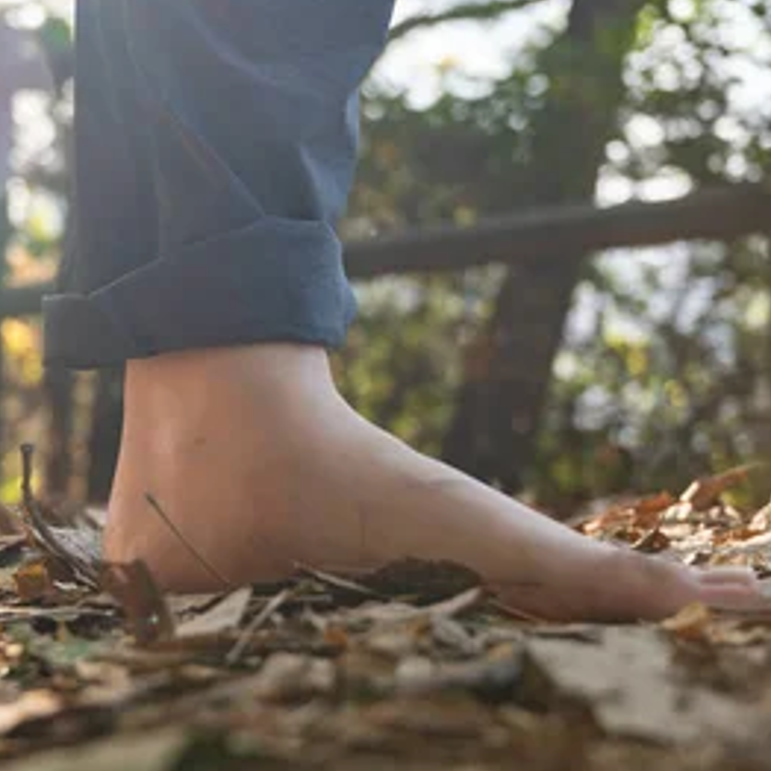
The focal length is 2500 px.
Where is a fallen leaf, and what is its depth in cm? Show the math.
Location: (637, 687)
Opposite edges: (528, 642), (748, 734)
Apparent span = √((748 - 528)² + (734 - 642)²) = 238 px
Physical span ≈ 7.2 cm
Distance from the camera = focal length · physical span / apparent span = 2500 · 7.2 / 238 = 75.6 cm
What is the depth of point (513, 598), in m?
0.922
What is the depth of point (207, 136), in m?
0.989
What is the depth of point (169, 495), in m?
0.992
